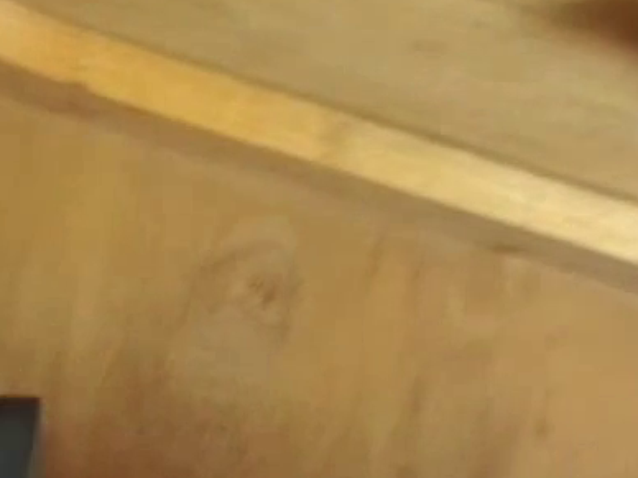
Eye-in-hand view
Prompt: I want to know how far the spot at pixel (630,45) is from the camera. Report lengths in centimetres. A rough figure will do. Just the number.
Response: 30

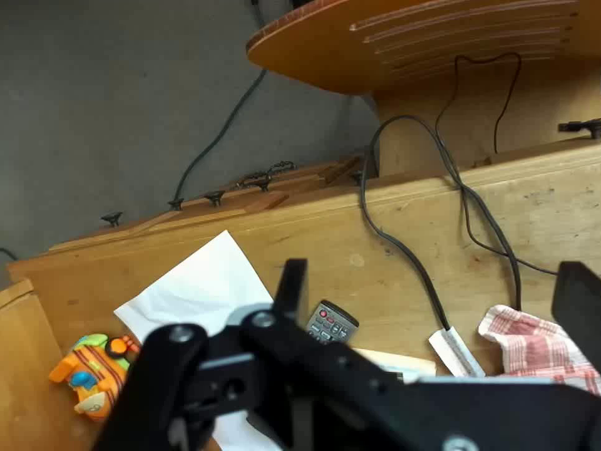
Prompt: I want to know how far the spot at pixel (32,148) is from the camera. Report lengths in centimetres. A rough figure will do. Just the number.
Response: 157

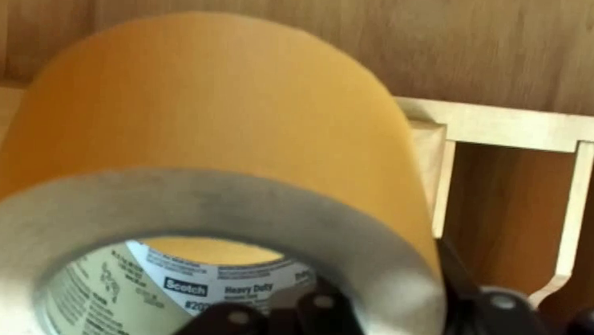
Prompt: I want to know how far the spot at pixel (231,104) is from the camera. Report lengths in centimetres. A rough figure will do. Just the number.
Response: 11

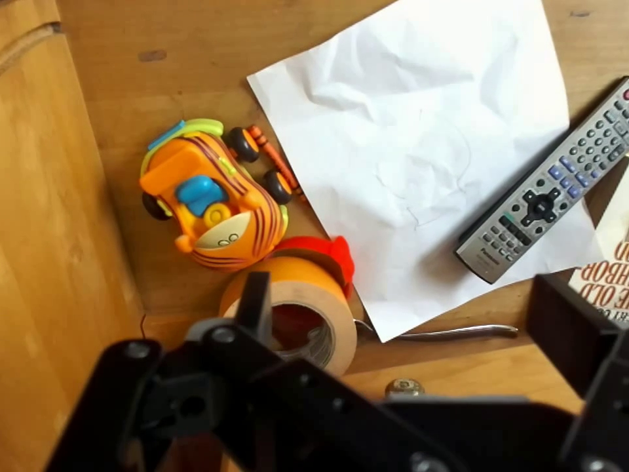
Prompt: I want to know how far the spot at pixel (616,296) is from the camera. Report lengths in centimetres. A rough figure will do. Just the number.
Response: 46

